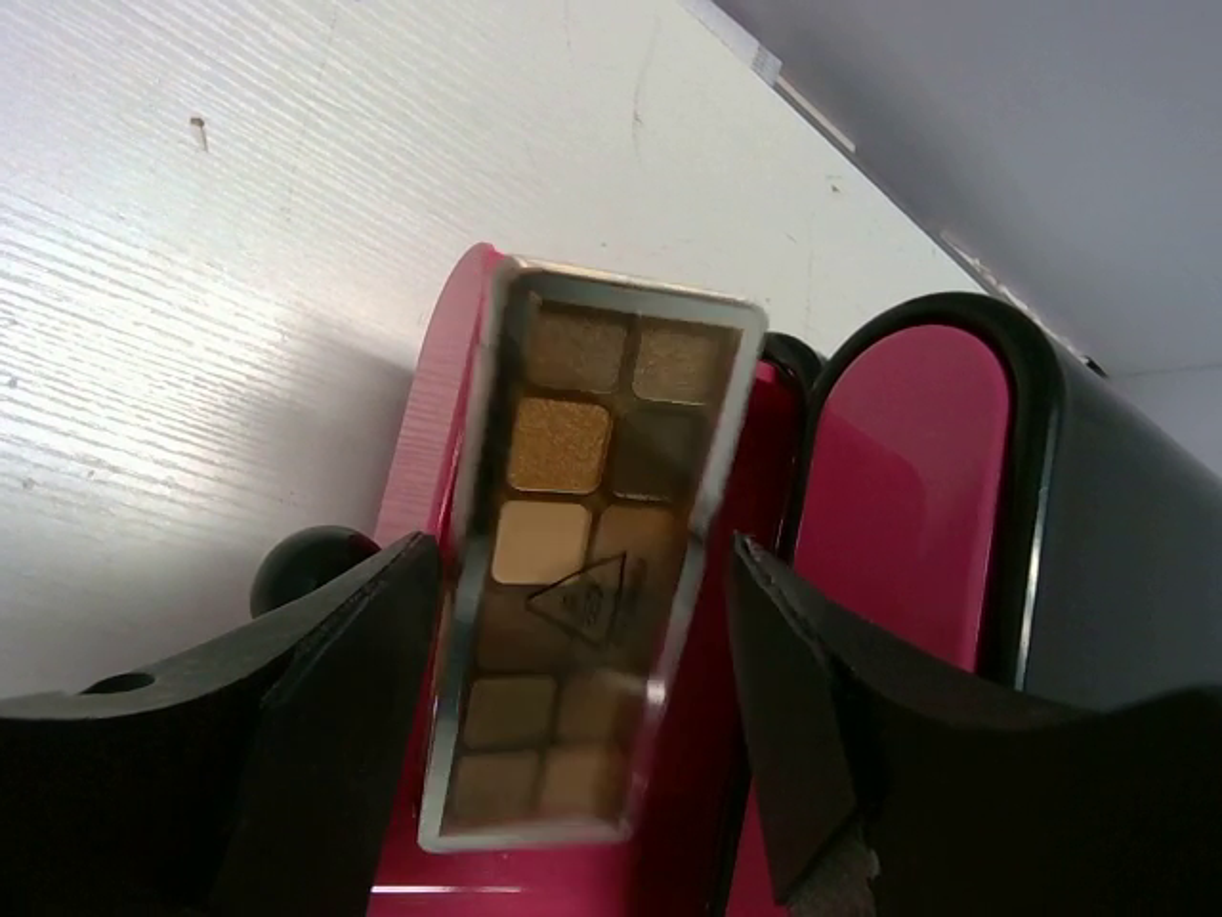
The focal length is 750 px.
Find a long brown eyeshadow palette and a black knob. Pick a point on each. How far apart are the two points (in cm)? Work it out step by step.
Long brown eyeshadow palette: pixel (613, 381), depth ≈ 13.7 cm
Black knob: pixel (316, 554), depth ≈ 15.7 cm
Offset across the image ≈ 7.1 cm
Depth offset = 15.7 - 13.7 = 2.0 cm
Straight-line distance = sqrt(offset across the image^2 + depth offset^2) = sqrt(7.1^2 + 2.0^2) = 7.4 cm
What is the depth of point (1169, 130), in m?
0.370
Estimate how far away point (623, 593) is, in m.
0.152
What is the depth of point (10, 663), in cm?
19.6
